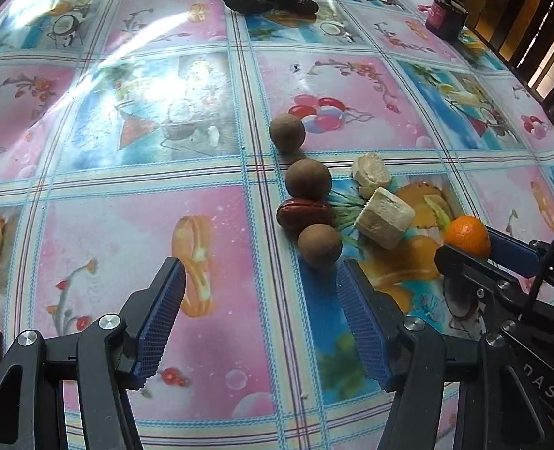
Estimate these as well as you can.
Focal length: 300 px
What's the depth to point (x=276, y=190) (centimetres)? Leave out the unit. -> 17
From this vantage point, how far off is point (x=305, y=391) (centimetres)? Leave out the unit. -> 12
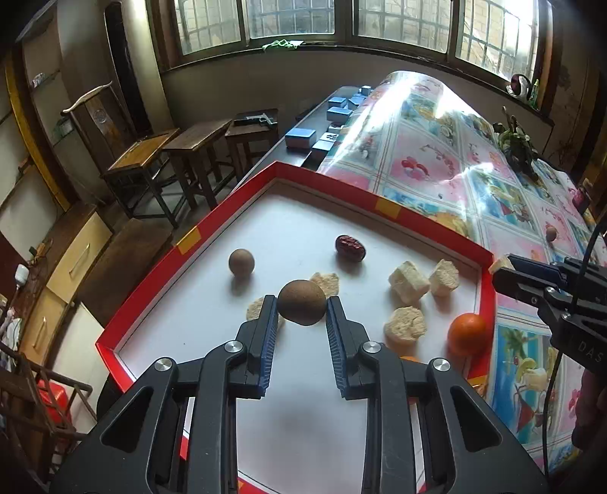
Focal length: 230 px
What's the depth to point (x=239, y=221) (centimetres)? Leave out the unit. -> 23
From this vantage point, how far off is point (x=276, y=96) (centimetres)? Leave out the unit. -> 123
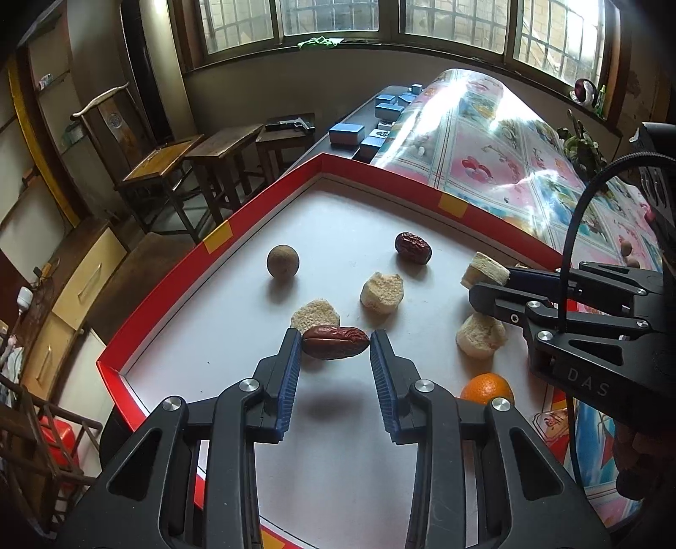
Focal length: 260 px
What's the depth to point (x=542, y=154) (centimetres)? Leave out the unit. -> 33
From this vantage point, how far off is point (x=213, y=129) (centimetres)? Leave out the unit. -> 147
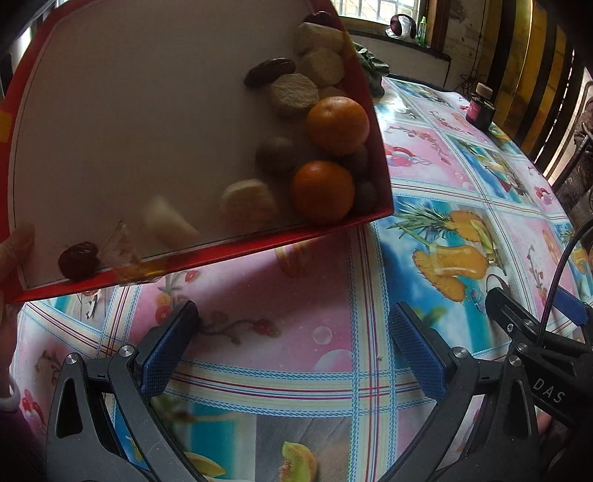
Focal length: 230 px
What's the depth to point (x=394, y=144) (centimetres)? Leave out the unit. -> 21
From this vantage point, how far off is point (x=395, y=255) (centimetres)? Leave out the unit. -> 13
